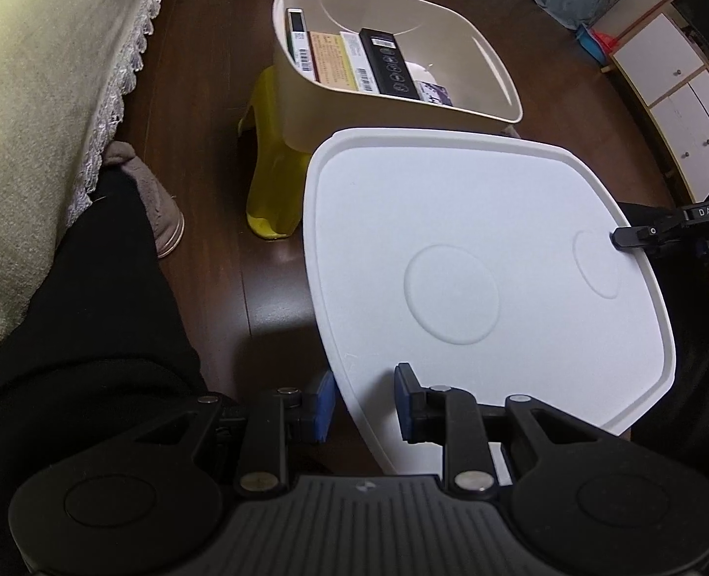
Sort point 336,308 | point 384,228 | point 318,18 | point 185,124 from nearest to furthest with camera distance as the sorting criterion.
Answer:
point 336,308, point 384,228, point 318,18, point 185,124

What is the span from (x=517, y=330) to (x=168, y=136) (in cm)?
60.4

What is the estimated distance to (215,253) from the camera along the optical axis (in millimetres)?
510

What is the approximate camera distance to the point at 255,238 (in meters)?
0.54

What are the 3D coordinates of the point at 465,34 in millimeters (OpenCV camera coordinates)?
(155, -365, 417)

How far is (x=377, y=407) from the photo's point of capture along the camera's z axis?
140 mm

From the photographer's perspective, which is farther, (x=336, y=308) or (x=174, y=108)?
(x=174, y=108)

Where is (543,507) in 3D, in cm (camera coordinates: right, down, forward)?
(3.2, 3.8, 4.9)

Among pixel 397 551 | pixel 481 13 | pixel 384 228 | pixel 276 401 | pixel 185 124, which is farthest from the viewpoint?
pixel 481 13

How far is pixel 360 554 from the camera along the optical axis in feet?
0.14

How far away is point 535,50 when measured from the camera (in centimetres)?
119.2

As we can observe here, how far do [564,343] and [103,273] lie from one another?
12.71 inches

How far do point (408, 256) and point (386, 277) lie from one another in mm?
19

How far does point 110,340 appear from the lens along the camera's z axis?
20.7cm

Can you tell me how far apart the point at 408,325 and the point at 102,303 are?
0.705ft

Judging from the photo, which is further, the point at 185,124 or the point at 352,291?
the point at 185,124

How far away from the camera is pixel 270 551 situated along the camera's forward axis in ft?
0.14

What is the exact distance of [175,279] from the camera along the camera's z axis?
1.576 ft

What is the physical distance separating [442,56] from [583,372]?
46.1cm

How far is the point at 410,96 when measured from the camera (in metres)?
0.38

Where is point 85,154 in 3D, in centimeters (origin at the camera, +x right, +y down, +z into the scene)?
(-22.3, -10.9, 22.7)

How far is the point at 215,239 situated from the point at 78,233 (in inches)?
11.02

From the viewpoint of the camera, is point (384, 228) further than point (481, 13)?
No
